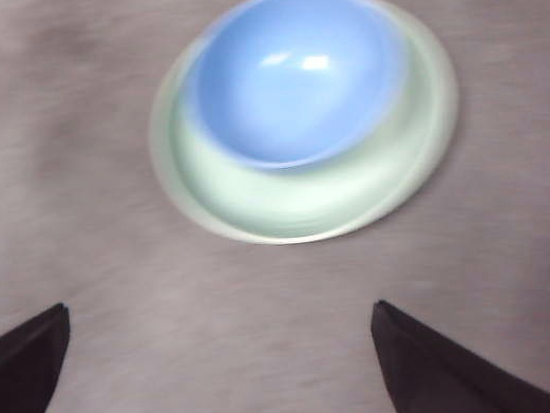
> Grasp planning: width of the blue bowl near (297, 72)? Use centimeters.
13.6 cm
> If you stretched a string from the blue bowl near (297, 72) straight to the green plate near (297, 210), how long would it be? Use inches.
4.6 in
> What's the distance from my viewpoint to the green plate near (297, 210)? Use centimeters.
32.9 cm
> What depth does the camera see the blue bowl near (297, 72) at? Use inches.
14.6 in
